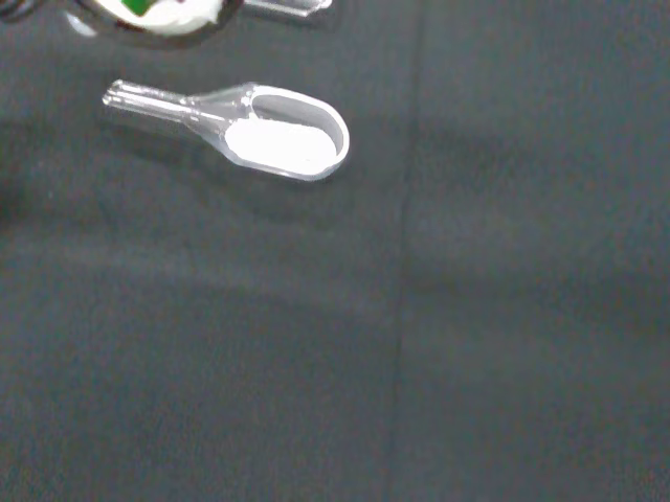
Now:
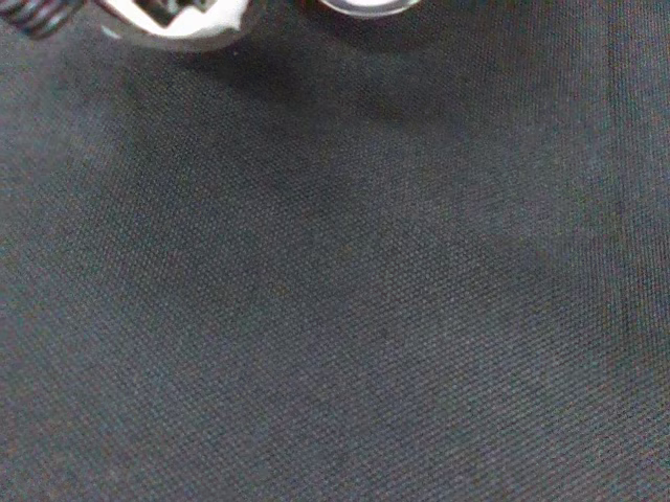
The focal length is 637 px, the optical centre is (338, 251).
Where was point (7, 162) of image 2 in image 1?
[137, 282]
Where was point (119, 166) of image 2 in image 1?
[186, 283]
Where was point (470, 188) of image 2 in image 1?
[338, 287]
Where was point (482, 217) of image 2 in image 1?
[342, 300]
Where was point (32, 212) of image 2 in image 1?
[151, 305]
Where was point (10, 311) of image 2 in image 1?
[149, 348]
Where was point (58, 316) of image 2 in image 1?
[168, 350]
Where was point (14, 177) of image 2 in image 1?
[141, 289]
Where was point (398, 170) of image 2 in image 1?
[307, 280]
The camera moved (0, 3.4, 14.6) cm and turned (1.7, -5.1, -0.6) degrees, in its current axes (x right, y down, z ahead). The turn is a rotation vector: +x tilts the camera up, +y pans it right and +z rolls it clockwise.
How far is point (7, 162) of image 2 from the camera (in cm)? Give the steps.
In image 1: (137, 282)
Lens distortion: small
Without the rotation = (137, 282) rotated by (-1.7, 5.1, 0.6) degrees = (197, 298)
Disparity in x = 197 − 7 = 190 px
Pixels from centre = 197 − 338 = -141 px
Depth = (focal length × move right − pixels from centre × move ahead) ÷ disparity = (637 × 0 − (-141) × 14.6) ÷ 190 = (0 − (-2058.6)) ÷ 190 = 2058.6 ÷ 190 = 10.8 cm
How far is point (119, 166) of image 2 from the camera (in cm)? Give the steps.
In image 1: (186, 283)
Lens distortion: small
Without the rotation = (186, 283) rotated by (-1.7, 5.1, 0.6) degrees = (244, 300)
Disparity in y = 300 − 166 = 134 px
Pixels from centre = 300 − 251 = 49 px
Depth = (focal length × move down − pixels from centre × move ahead) ÷ disparity = (637 × 3.4 − 49 × 14.6) ÷ 134 = (2165.8 − 715.4) ÷ 134 = 1450.4 ÷ 134 = 10.8 cm
